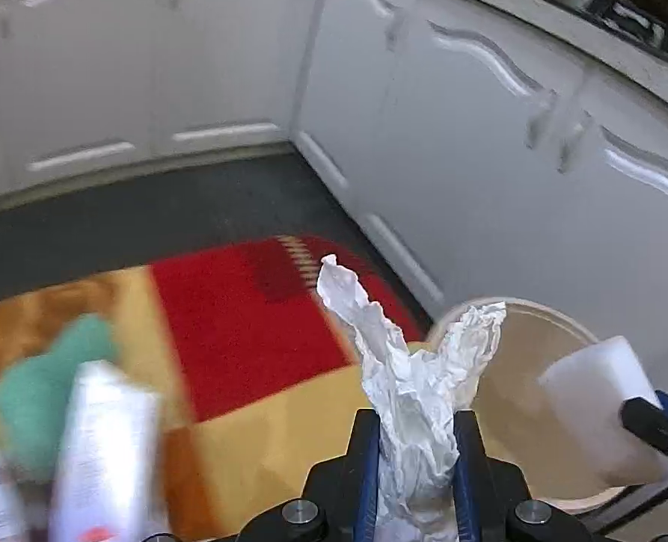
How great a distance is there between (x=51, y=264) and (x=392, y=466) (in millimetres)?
1208

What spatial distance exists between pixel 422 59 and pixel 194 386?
0.824 m

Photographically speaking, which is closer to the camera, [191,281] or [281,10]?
[191,281]

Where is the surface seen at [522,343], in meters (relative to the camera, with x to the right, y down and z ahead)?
(0.237, 0.090, 0.543)

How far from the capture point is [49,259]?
104.9 centimetres

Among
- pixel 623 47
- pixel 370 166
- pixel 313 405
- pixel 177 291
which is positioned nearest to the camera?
pixel 313 405

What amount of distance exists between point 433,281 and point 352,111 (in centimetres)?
50.2

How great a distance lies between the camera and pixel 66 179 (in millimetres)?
1216

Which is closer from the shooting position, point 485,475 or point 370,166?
point 485,475

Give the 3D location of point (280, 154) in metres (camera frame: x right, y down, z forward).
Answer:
(-0.189, -0.400, 1.547)

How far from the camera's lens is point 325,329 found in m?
0.352

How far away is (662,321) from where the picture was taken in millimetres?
521

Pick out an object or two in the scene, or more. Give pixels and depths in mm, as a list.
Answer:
- crumpled white paper wad (420,425): 99 mm
- white carton (102,463): 201 mm
- dark floor (120,215): 1210 mm

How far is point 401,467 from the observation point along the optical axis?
0.099 m

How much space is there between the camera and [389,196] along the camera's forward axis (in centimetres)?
108.2

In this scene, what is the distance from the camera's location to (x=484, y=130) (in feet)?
2.526

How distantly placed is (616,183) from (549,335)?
249 mm

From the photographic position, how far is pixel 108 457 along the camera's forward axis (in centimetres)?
20.4
